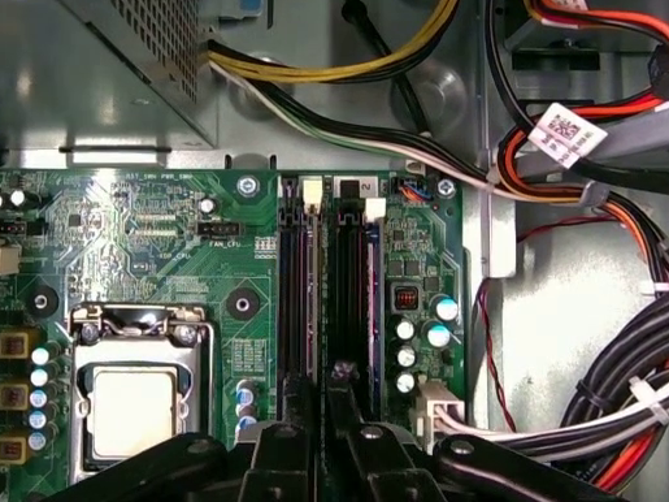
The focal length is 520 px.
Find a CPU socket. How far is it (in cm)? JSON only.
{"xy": [144, 358], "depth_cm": 18.4}
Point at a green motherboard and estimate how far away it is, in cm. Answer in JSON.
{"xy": [5, 271], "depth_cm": 18.5}
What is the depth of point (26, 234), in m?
0.19
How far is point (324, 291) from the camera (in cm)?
17.5
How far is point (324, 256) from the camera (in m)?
0.18
